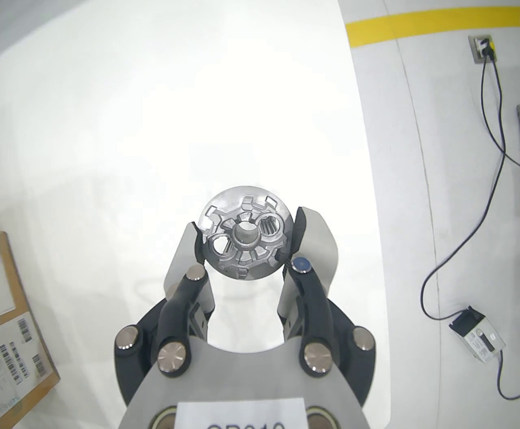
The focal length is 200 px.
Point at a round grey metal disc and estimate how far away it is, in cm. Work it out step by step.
Pixel: (246, 225)
Endpoints: (238, 278), (250, 186)
Apparent size = √((250 - 238)² + (278 - 186)²) = 93 px
Physical size ≈ 5.1 cm
Depth = focal length · physical size / apparent size = 200 · 5.1 / 93 = 11.0 cm
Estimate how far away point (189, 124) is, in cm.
18.8
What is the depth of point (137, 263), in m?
0.221
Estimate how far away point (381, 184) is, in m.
0.667
